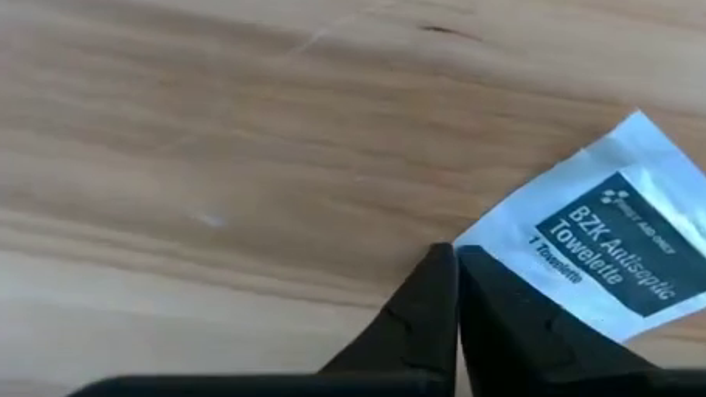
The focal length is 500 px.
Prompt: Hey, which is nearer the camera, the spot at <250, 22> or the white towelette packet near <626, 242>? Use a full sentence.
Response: Depth-wise, of the spot at <250, 22> and the white towelette packet near <626, 242>, the nearer is the spot at <250, 22>.

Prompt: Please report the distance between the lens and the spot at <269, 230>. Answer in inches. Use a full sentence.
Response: Seen from the camera, the spot at <269, 230> lies at a depth of 3.7 in.

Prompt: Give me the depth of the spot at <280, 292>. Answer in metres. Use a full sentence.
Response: Measured from the camera, the spot at <280, 292> is 0.104 m away.

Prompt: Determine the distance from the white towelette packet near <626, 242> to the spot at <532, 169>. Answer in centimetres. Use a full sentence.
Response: The segment joining the white towelette packet near <626, 242> and the spot at <532, 169> has a length of 2.7 cm.

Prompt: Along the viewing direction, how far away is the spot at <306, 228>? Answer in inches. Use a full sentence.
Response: Relative to the camera, the spot at <306, 228> sits at a depth of 3.7 in.

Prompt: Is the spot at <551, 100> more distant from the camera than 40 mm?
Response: yes

